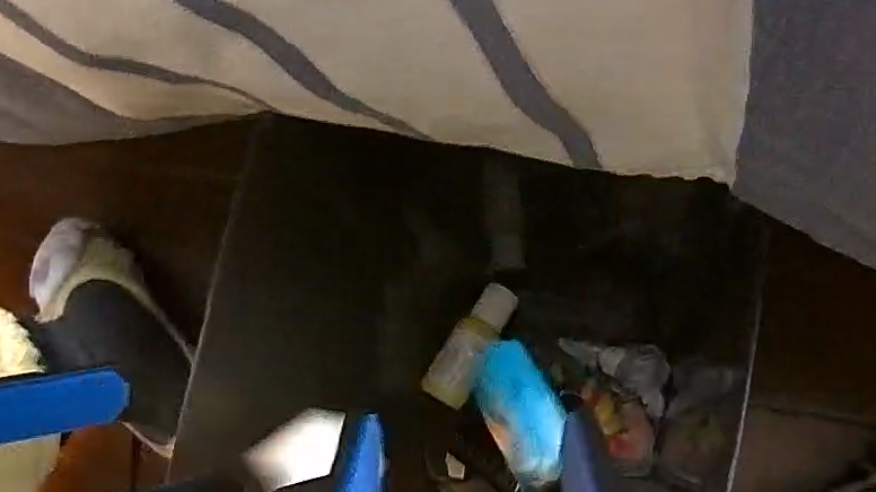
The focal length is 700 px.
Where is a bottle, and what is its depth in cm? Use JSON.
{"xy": [449, 378], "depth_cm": 42.6}
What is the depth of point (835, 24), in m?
0.076
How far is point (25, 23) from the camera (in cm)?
13.4
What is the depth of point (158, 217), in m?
0.533
